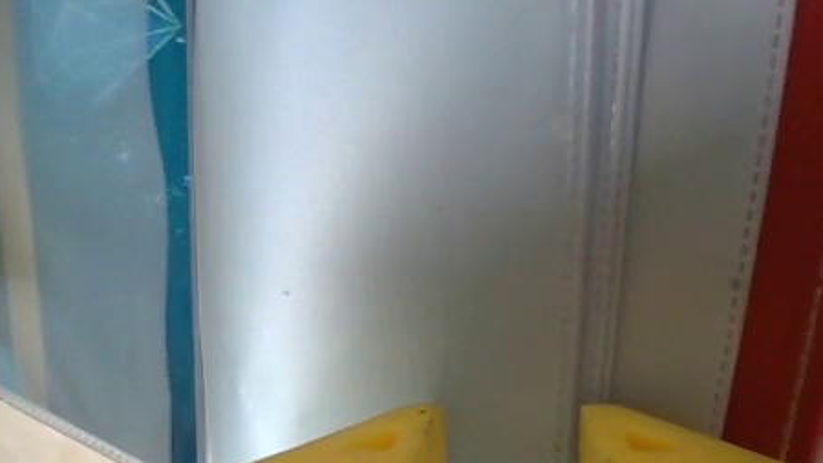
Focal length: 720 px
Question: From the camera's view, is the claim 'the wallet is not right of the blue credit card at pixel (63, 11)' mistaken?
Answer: yes

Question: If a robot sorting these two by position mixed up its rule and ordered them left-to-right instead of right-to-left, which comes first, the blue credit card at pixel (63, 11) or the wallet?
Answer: the blue credit card

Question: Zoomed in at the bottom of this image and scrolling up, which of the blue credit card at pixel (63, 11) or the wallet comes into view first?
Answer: the wallet

